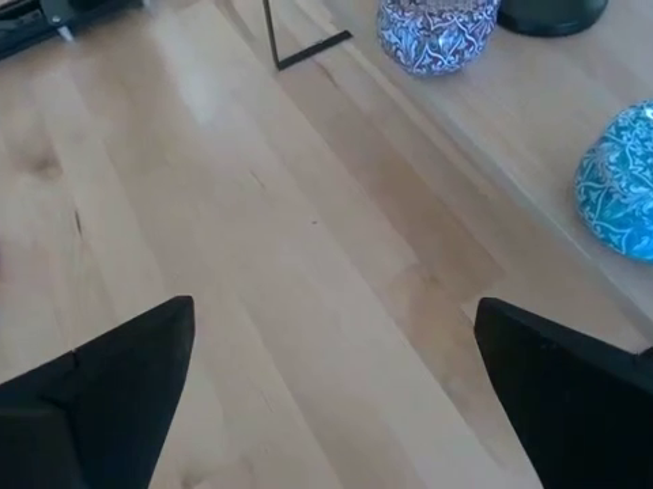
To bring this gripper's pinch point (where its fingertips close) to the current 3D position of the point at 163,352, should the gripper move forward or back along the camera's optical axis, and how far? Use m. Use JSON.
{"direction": "back", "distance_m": 0.025}

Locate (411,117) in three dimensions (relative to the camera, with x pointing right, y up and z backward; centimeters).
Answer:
(8.1, 12.2, -43.1)

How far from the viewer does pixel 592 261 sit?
0.647ft

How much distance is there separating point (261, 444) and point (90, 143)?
34.3 cm

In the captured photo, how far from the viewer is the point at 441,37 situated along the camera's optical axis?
220mm

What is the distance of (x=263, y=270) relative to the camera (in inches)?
14.40

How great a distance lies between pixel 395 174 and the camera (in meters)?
0.40

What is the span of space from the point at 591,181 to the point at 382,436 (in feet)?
0.69

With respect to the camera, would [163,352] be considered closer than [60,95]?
Yes

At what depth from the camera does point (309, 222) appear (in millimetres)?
385

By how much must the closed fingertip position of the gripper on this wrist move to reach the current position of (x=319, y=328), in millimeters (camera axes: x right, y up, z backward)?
(-10, -46, -232)

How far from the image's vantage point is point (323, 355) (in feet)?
1.09

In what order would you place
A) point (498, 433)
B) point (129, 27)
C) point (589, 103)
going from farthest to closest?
point (129, 27) → point (498, 433) → point (589, 103)

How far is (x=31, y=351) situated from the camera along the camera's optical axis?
34.4cm

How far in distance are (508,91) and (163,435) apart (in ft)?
0.78

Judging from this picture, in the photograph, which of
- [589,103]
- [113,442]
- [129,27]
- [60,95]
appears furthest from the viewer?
[129,27]

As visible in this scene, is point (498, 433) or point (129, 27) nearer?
point (498, 433)

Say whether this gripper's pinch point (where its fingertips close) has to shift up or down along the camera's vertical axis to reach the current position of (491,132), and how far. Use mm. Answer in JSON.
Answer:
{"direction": "up", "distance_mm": 76}

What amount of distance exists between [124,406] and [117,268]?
33.8cm

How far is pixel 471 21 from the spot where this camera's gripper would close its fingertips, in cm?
17.9

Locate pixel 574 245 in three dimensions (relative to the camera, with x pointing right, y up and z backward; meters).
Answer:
(0.109, 0.000, -0.202)

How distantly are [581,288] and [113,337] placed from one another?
0.35 m

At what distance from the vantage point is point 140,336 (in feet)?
0.26

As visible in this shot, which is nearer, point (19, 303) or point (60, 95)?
point (19, 303)

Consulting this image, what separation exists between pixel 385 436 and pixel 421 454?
0.03 m

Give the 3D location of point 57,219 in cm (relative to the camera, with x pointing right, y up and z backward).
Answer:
(-25.4, 2.4, -40.0)

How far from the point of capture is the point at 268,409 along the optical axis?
0.32m
